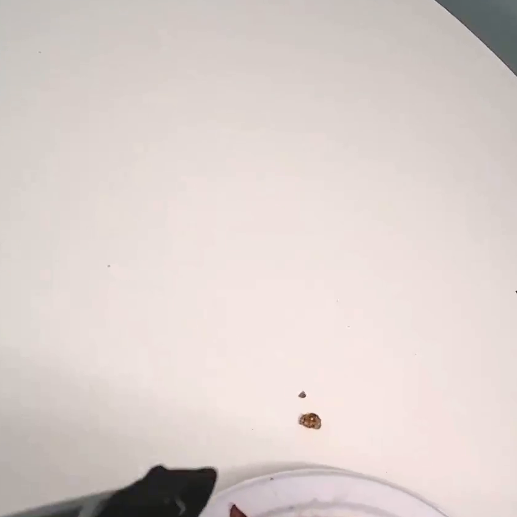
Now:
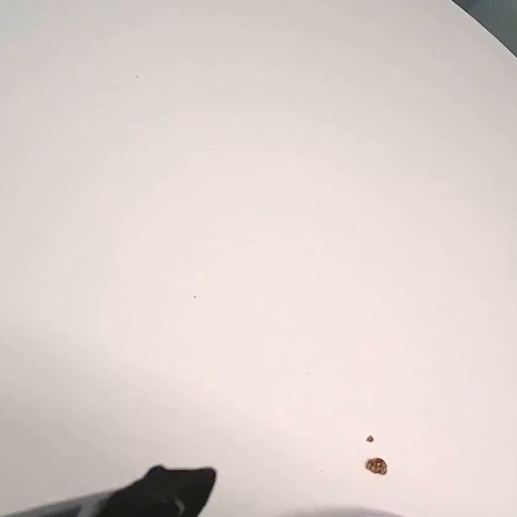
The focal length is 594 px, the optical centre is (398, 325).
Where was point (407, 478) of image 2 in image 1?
[344, 431]
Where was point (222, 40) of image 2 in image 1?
[131, 10]
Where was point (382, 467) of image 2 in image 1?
[315, 421]
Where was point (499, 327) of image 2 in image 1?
[436, 280]
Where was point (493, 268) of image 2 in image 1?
[428, 222]
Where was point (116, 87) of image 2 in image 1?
[21, 64]
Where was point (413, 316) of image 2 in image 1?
[345, 273]
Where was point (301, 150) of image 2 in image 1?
[219, 114]
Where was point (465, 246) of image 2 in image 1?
[397, 201]
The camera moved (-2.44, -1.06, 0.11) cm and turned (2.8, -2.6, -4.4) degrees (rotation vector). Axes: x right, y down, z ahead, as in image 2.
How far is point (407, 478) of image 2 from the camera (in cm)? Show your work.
In image 1: (344, 431)
Lens distortion: small
Corrected for the turn = (344, 431) rotated by (-2.8, 2.6, 4.4) degrees = (362, 457)
Shift in x = 362 - 407 = -45 px
Pixels from centre = 362 - 398 = -36 px
Depth = (focal length * move right - pixels from centre * move ahead) / shift = (594 * (-2.44) - (-36) * 0.11) / (-45) = (-1449.36 - (-3.96)) / (-45) = -1445.4 / (-45) = 32.1 cm
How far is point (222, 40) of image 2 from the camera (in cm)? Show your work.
In image 1: (131, 10)
Lens distortion: too large to triangulate
Estimated depth ≈ 36.8 cm
